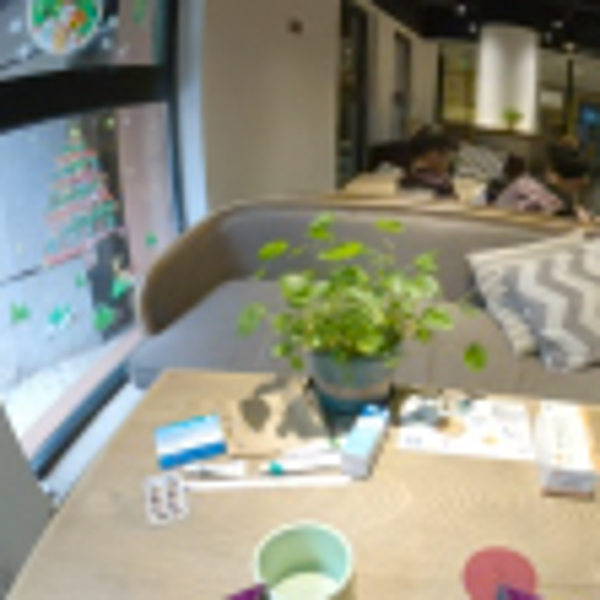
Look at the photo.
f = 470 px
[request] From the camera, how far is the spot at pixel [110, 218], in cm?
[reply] 163.0 cm.
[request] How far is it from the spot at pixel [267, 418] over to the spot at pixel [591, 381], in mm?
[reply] 995 mm.
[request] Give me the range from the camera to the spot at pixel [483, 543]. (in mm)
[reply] 480 mm.
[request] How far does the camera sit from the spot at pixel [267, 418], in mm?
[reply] 712 mm.
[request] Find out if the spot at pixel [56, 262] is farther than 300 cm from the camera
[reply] Nope.
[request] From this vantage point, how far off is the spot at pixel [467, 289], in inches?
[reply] 65.3 in.
